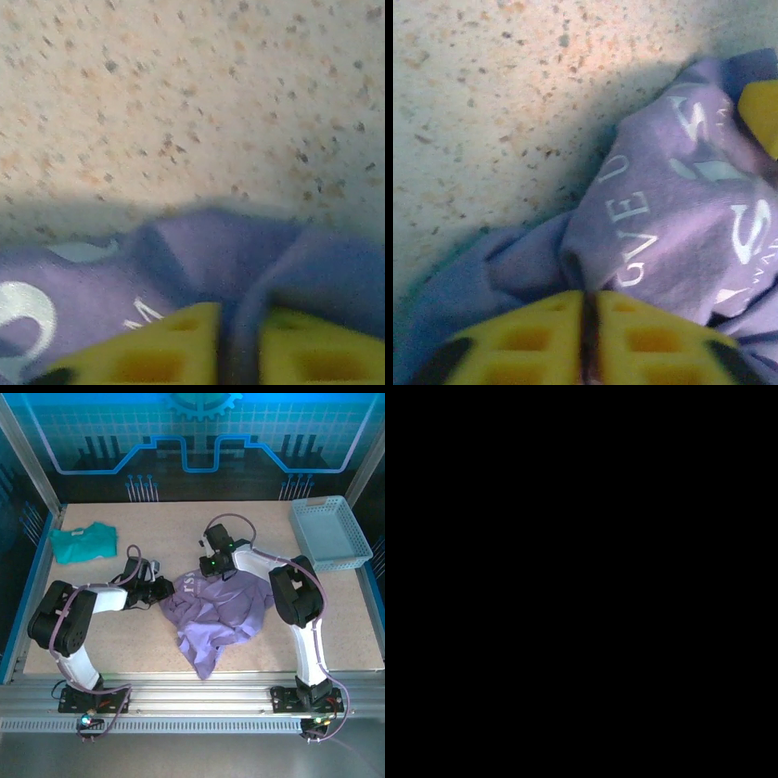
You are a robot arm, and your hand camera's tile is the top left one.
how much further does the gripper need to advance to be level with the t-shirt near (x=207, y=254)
The t-shirt near (x=207, y=254): 1.4 centimetres.
